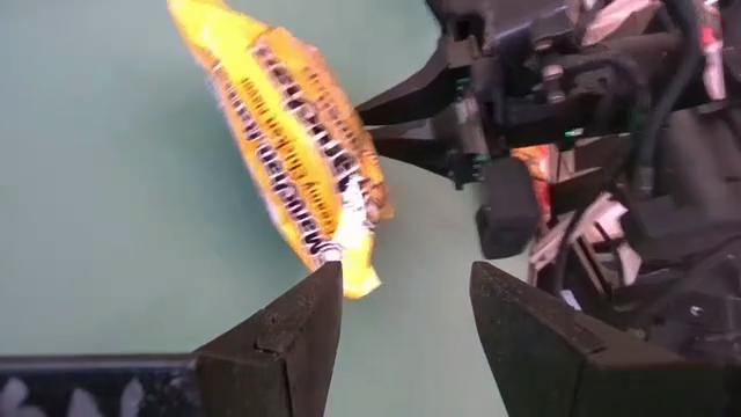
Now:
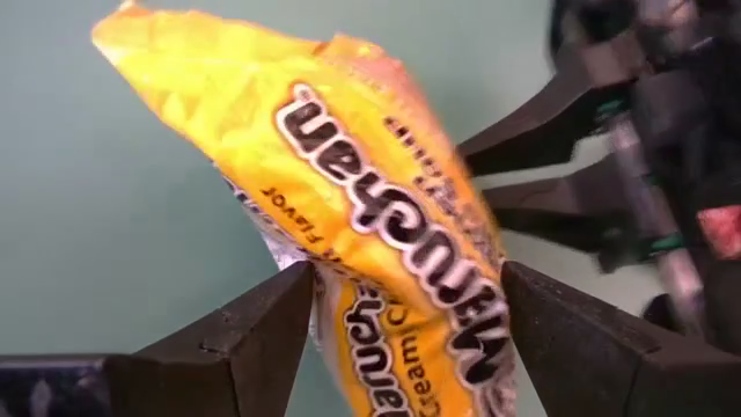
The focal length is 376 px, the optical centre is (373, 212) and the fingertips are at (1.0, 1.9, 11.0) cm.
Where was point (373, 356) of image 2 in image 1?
[297, 204]
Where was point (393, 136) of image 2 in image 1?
[307, 76]
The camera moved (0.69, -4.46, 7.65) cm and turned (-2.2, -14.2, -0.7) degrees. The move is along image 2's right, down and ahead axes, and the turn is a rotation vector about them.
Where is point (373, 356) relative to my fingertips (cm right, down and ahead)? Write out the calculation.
In image 1: (297, 204)
Lens distortion: small
Corrected for the turn = (297, 204) rotated by (2.2, 14.2, 0.7) degrees = (391, 189)
Disparity in y = 189 - 356 = -167 px
Pixels from centre = 189 - 212 = -23 px
Depth = (focal length × move down - pixels from centre × move ahead) / disparity = (376 × (-4.46) - (-23) × 7.65) / (-167) = (-1676.96 - (-175.95)) / (-167) = -1501.01 / (-167) = 9.0 cm
Right of the camera = (x - centre x) × depth / focal length = (373 - 373) × 9.0 / 376 = 0.0 cm
Down from the camera = (y - centre y) × depth / focal length = (356 - 212) × 9.0 / 376 = 3.4 cm
From the fingertips = (right, down, depth) - fingertips = (0.0, 3.4, 9.0) - (1.0, 1.9, 11.0) = (-1.0, 1.5, -2.0) cm
Between the fingers? yes
